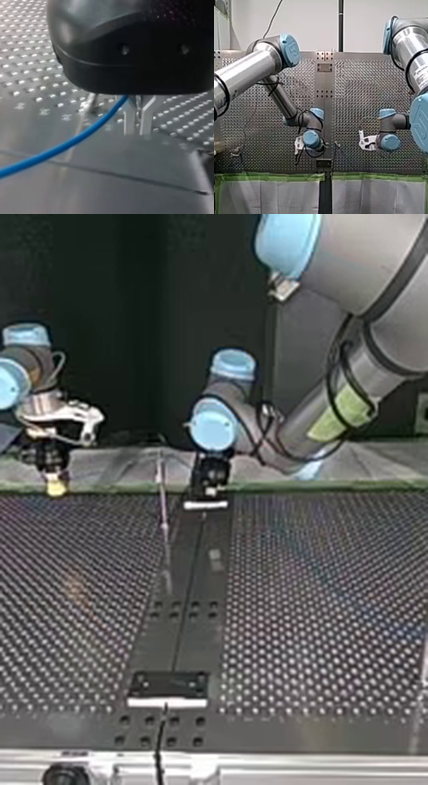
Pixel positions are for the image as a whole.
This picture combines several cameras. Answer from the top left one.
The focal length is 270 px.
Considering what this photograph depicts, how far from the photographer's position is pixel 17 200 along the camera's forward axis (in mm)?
165

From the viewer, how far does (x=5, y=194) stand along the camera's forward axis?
16.5 centimetres

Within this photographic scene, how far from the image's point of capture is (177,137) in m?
0.277

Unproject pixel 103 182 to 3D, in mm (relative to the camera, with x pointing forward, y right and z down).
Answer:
(198, -2, 55)

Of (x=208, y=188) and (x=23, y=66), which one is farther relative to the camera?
(x=23, y=66)

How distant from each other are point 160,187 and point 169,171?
2.4 centimetres

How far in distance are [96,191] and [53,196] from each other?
0.031m

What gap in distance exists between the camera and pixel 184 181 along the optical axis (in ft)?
0.746

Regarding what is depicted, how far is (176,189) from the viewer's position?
216 millimetres

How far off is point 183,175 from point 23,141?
136 millimetres

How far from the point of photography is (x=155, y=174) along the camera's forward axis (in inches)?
8.75

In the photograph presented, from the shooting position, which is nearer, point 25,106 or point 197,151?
point 25,106

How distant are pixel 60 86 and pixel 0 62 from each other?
6.3 cm

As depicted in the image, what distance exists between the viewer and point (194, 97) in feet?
1.214

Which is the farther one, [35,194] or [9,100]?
[9,100]

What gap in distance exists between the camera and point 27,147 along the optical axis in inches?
7.90

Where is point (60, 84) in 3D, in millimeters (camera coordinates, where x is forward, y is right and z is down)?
(283, -48, -23)

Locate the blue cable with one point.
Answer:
(36, 156)
